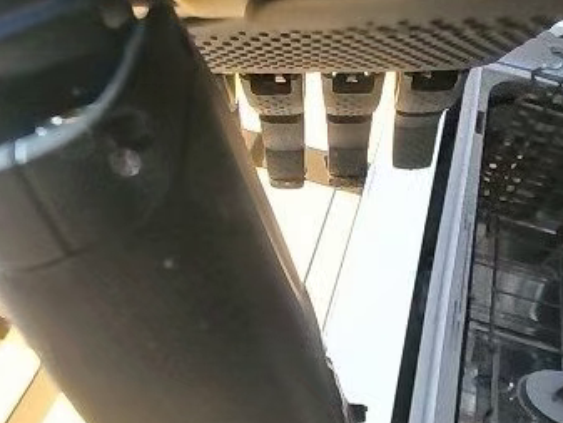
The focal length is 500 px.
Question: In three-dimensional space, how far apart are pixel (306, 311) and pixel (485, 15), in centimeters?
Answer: My estimate is 4.5 centimeters.

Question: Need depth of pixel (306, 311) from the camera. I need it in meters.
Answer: 0.075 meters from the camera.

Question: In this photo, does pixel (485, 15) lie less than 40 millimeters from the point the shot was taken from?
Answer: No

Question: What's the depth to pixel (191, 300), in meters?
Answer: Estimated at 0.060 meters.

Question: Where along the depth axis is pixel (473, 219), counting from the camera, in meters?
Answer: Around 0.386 meters.

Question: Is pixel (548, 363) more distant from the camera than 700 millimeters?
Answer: No

